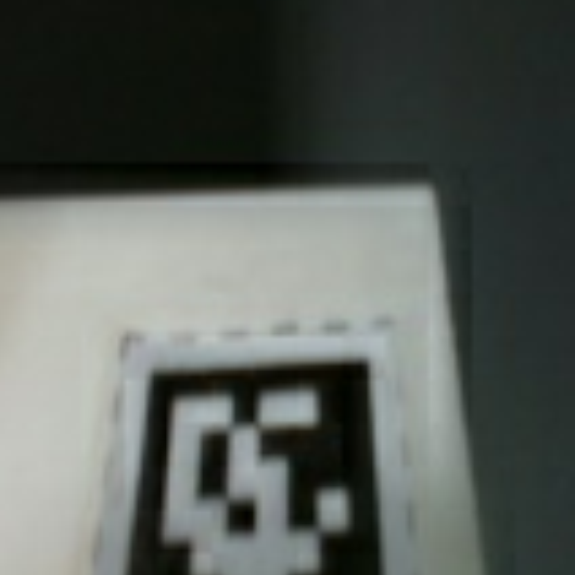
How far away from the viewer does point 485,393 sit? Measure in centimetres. Somewhere near 15.2 cm.
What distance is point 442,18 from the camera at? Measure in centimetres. Roughly 12.8 cm from the viewpoint.
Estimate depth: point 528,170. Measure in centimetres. 13.9 cm.
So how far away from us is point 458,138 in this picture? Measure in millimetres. The camera is 135 mm from point 458,138.
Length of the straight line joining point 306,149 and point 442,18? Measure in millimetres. I'd say 23 mm.
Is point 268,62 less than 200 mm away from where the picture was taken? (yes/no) Yes.
